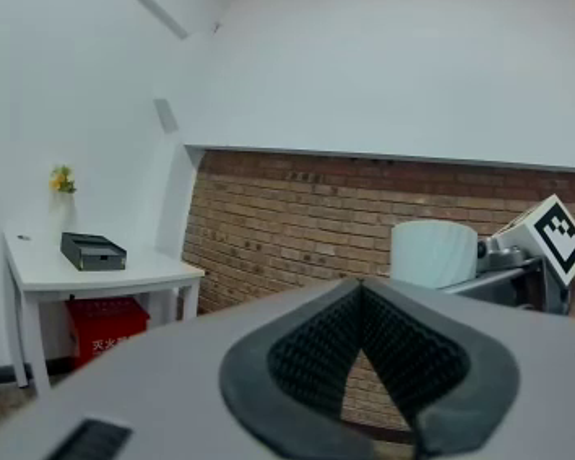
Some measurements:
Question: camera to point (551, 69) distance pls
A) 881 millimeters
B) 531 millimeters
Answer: B

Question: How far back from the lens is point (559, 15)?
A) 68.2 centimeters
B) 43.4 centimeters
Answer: B

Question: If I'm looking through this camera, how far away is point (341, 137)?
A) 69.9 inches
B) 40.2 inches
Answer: B

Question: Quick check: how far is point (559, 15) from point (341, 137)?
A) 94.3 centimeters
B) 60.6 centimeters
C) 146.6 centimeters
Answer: C

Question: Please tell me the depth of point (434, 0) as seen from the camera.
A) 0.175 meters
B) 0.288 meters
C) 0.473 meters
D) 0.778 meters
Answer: D

